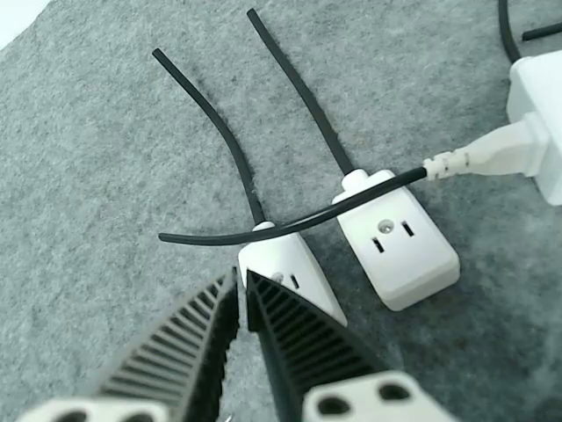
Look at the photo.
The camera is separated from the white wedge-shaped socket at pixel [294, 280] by 15.3 cm.
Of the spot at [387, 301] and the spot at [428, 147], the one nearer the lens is the spot at [387, 301].
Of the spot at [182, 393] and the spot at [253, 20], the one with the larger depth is the spot at [253, 20].
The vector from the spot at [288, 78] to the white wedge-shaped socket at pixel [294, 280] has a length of 12.0 cm.
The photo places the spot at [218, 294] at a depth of 10.9 cm.
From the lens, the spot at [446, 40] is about 18.8 cm away.
